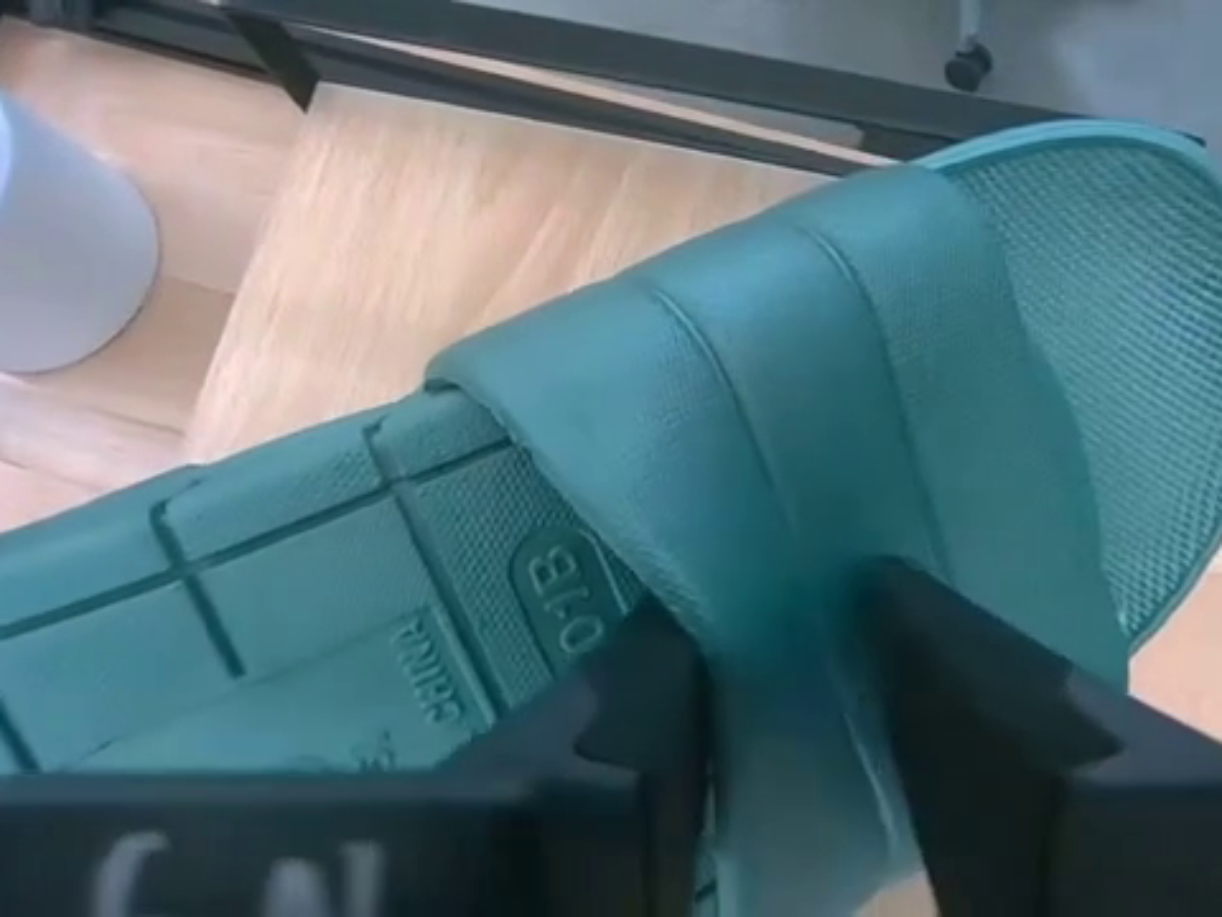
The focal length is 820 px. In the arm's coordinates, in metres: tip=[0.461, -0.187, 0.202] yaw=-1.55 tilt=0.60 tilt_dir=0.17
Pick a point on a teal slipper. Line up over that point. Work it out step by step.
Teal slipper: pixel (810, 459)
Where the gripper would land: (814, 598)
Error right in the picture ≈ 0.000 m
Error up in the picture ≈ 0.013 m
Picture right, in the arm's axes = (cos(yaw), sin(yaw)) = (cos(-1.55), sin(-1.55)) = (0.021, -1.000)
Picture up, in the arm's axes = (-sin(yaw), cos(yaw)) = (1.000, 0.021)
Move = error right · picture right + error up · picture up = 0.000 · (0.021, -1.000) + 0.013 · (1.000, 0.021) = (0.013, 0.000) m
New position = tip + move = (0.461, -0.187) + (0.013, 0.000) = (0.474, -0.187) m
Distance to move = √(0.013² + 0.000²) = 0.013 m
Already lined up (within 0.02 m)? 0.013 < 0.02, so yes
